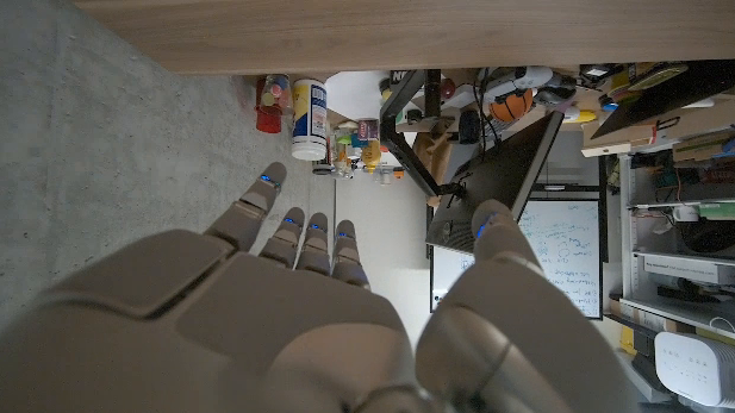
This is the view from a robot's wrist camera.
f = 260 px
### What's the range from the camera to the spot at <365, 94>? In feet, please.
2.9 ft

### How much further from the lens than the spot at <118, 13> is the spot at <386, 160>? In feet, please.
4.8 ft

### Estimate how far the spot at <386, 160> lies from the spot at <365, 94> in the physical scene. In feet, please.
3.1 ft

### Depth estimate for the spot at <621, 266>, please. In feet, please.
6.9 ft

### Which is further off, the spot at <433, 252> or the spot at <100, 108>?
the spot at <433, 252>

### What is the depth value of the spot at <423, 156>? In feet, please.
4.9 ft

